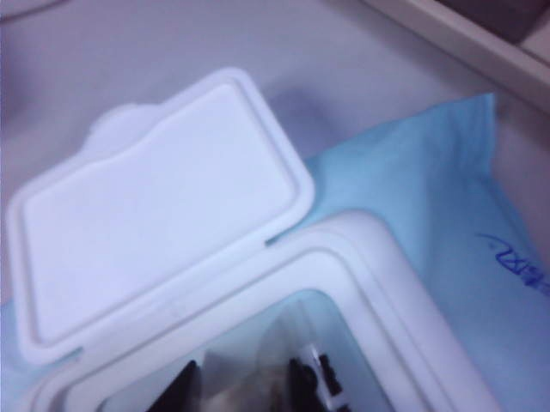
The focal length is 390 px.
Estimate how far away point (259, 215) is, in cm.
11.0
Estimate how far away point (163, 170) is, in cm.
12.4
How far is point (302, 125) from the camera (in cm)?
16.8
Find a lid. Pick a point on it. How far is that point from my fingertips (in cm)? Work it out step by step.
Where the fingertips would meet: pixel (243, 356), depth ≈ 9.6 cm
Lid: pixel (186, 180), depth ≈ 12.0 cm
Forward = object depth − fingertip depth = 12.0 − 9.6 = 2.4 cm
Right of the fingertips ≈ -2.0 cm
Down from the fingertips ≈ -4.5 cm
Distance = √(forward² + right² + down²) = √(2.4² + (-2.0)² + (-4.5)²) = 5.5 cm
